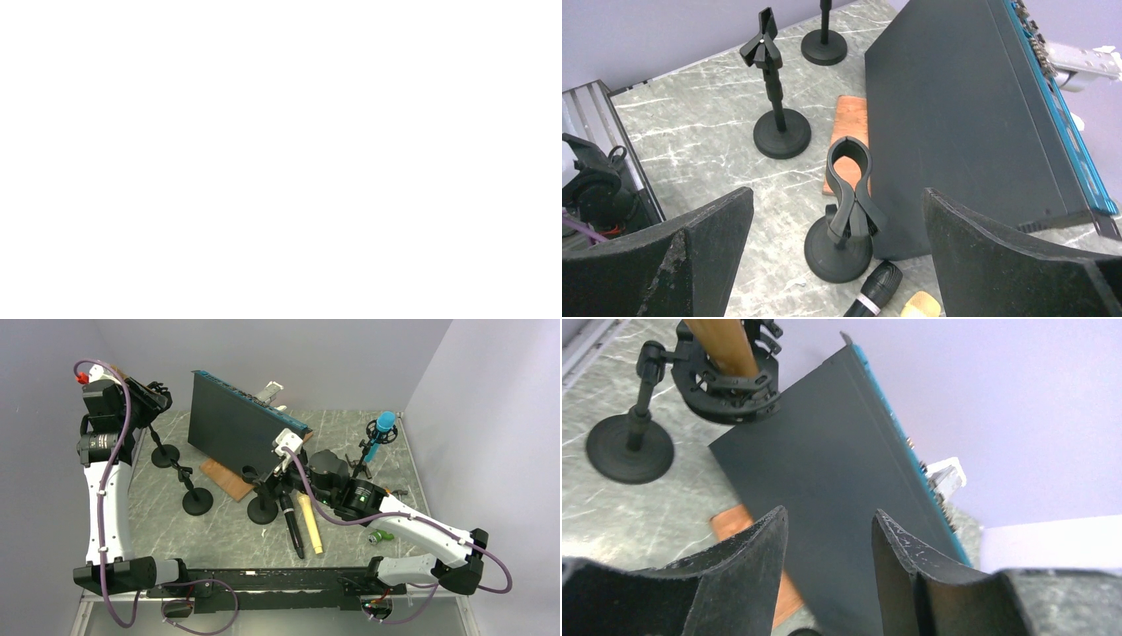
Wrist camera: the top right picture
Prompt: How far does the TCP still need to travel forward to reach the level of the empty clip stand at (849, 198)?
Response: about 5.6 cm

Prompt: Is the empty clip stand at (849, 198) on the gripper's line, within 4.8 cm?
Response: no

